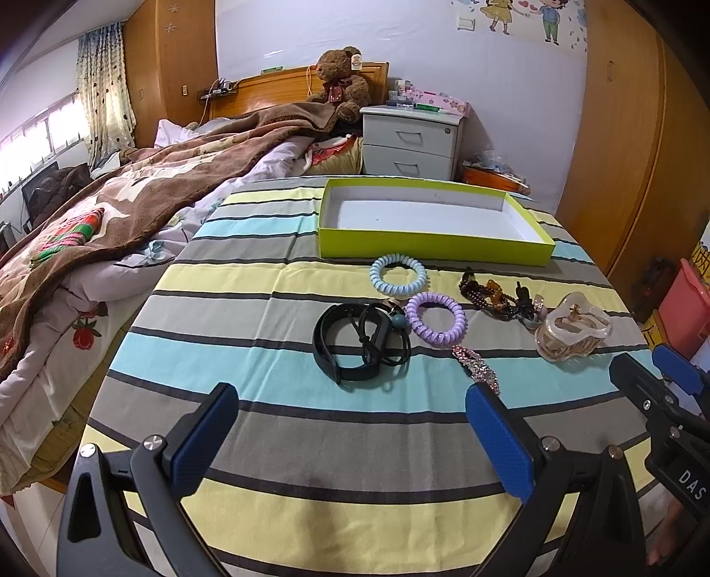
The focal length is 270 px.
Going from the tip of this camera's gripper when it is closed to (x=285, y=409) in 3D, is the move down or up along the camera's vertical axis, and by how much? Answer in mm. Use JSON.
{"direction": "down", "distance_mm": 32}

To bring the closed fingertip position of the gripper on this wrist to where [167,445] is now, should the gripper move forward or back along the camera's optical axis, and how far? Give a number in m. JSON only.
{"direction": "back", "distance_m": 0.068}

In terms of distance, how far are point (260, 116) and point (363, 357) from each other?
135.1 cm

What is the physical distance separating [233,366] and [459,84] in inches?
61.43

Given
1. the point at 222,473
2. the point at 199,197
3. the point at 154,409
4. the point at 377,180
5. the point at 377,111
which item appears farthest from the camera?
the point at 377,111

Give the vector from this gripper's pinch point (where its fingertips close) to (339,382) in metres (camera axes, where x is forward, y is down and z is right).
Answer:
(0.044, 0.016, -0.008)

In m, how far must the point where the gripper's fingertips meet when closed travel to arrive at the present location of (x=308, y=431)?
0.05

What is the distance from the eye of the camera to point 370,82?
107.9 centimetres

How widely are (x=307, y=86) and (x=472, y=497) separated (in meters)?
1.86

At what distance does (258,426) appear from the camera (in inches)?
5.99

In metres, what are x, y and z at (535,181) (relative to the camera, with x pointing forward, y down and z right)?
(1.119, -0.671, 1.003)

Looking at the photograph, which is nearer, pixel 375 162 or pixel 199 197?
pixel 199 197

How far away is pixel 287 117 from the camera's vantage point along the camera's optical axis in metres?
0.95

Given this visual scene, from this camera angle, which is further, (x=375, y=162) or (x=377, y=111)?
(x=375, y=162)

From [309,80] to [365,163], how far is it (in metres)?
0.82

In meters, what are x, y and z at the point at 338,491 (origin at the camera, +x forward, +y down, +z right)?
(0.126, 0.103, -0.007)

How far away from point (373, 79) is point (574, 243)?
4.381 feet

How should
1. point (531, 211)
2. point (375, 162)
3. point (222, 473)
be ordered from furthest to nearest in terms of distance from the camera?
point (375, 162) → point (531, 211) → point (222, 473)

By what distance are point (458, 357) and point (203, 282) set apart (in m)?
0.24

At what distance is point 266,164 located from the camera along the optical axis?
0.67 m

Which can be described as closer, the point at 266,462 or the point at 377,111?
the point at 266,462

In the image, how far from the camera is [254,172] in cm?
62.9

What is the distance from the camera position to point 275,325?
0.21 meters

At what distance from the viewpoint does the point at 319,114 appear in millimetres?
1014

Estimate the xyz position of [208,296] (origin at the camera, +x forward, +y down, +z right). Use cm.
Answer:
(23.6, -0.9, -13.6)

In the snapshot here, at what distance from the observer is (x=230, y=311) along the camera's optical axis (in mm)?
222

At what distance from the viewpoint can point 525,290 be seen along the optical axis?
208 mm
